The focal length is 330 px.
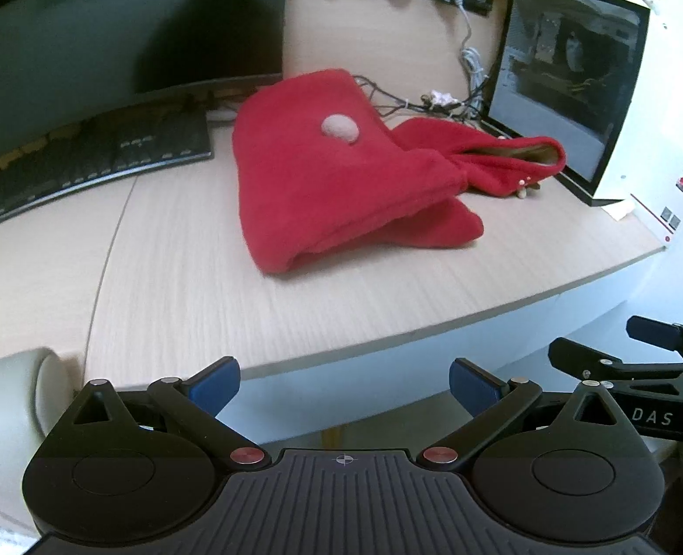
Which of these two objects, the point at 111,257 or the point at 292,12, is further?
the point at 292,12

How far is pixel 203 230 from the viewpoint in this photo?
11.61 inches

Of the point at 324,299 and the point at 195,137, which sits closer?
the point at 324,299

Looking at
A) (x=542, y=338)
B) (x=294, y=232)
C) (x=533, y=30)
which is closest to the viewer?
(x=294, y=232)

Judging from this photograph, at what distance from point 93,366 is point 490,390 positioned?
0.237 metres

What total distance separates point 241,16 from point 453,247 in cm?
44.1

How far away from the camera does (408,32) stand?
550 millimetres

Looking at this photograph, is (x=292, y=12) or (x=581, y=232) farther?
(x=292, y=12)

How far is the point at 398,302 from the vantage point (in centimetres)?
25.3

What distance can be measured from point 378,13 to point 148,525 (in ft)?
2.455

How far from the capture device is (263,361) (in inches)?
7.99

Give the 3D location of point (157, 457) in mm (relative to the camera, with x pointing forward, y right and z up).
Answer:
(54, -39, -38)

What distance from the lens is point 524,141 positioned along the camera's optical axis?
1.147 ft

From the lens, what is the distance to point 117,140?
373mm

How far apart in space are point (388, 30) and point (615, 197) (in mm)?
579

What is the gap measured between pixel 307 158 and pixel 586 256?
14.16 inches

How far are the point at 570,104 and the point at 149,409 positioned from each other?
28.15 inches

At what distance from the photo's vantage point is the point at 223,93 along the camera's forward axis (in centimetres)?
51.2

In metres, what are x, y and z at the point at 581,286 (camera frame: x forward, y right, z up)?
(0.321, 0.289, -0.011)

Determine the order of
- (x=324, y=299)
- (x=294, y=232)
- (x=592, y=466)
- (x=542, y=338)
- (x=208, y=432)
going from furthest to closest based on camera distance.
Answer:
(x=542, y=338), (x=324, y=299), (x=294, y=232), (x=208, y=432), (x=592, y=466)

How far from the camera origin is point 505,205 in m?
0.401

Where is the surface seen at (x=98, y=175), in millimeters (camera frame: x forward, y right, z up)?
(342, -328, 139)

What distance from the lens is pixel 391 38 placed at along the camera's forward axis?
0.553 m
